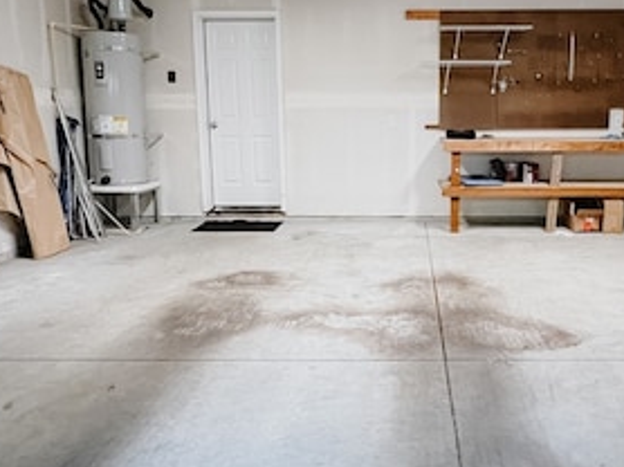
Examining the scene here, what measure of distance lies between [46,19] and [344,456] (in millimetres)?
4976

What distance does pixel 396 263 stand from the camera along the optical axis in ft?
15.2

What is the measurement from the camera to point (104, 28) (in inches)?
243

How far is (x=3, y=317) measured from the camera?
3.69 metres

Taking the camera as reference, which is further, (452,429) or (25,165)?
(25,165)

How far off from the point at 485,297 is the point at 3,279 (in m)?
3.37

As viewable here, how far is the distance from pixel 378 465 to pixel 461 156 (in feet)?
15.0

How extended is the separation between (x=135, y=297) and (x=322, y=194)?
293 cm

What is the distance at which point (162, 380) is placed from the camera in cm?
278

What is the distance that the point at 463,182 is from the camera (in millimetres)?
5692

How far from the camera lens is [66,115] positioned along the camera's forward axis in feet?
19.3

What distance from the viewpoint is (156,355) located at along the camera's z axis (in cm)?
306

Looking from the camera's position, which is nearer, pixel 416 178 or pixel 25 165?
pixel 25 165

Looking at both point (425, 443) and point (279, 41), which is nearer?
point (425, 443)

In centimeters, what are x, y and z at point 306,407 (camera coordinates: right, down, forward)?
(-1, 70, 249)

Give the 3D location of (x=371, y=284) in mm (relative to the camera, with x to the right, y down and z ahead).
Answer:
(426, 335, 4122)

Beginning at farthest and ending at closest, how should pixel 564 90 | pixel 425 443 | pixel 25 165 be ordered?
pixel 564 90 > pixel 25 165 > pixel 425 443

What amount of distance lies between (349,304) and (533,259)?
1.80m

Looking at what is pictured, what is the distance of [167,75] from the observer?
641 centimetres

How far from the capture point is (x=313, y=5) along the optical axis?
611cm

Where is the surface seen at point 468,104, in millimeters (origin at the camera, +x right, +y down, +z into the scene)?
(1642, -1350, 6090)

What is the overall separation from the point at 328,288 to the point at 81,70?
367cm

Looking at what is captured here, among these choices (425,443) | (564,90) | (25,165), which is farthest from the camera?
(564,90)
